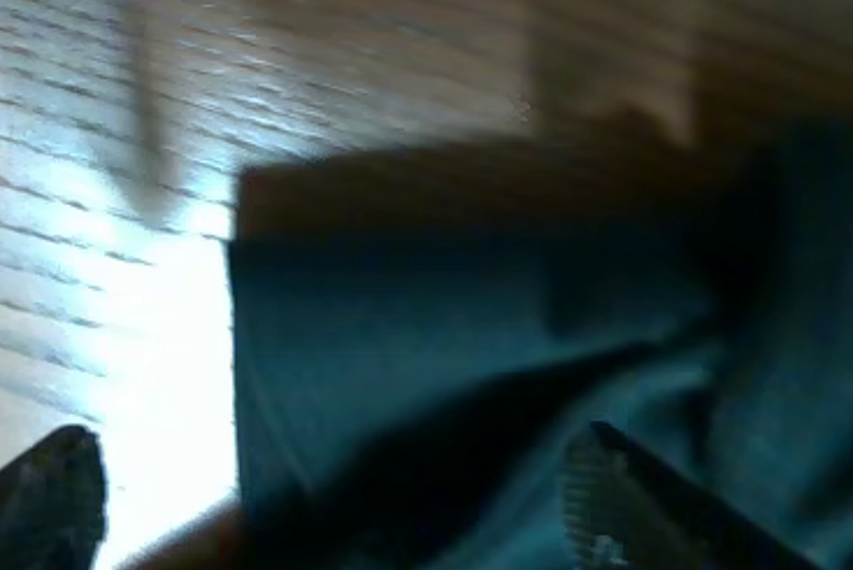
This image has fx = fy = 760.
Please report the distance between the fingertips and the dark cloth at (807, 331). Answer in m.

Around 0.065m

